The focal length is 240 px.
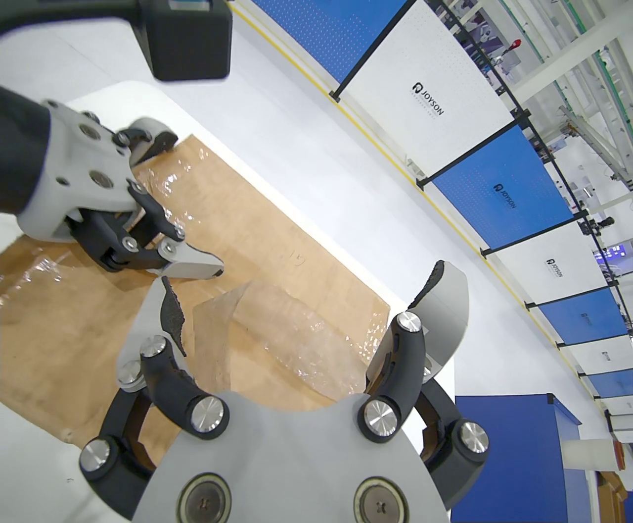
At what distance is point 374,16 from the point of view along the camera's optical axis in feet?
6.216

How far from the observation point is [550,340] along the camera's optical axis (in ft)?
11.909

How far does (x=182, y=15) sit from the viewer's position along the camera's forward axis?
0.279 feet

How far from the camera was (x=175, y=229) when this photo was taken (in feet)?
0.507

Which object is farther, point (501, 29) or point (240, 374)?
point (501, 29)

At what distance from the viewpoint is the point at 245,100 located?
1.624 metres

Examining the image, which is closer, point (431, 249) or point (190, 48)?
point (190, 48)

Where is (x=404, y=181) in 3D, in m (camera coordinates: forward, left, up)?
(2.609, -1.149, 0.829)

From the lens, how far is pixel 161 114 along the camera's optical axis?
0.419 meters

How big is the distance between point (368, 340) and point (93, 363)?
9.41 inches

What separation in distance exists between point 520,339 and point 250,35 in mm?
4665

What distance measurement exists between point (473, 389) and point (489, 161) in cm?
228.7

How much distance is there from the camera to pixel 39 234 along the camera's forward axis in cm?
11.2

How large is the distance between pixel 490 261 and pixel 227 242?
4165 millimetres

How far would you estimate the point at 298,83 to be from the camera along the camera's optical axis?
2.130m

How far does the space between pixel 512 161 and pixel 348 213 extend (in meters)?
2.110

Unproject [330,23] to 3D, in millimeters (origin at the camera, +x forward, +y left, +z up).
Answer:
(2038, -269, 2128)

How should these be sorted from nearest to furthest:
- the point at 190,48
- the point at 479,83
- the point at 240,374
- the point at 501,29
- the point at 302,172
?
the point at 190,48 < the point at 240,374 < the point at 302,172 < the point at 479,83 < the point at 501,29

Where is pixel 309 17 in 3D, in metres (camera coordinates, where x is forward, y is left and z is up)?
(2.058, -0.085, 2.207)

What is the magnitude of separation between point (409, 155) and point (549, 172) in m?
1.526

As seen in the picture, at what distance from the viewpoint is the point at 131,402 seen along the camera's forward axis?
2.87 inches

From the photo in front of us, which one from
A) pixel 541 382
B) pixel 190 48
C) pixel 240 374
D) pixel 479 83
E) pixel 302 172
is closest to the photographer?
pixel 190 48

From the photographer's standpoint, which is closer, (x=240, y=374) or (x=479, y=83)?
(x=240, y=374)
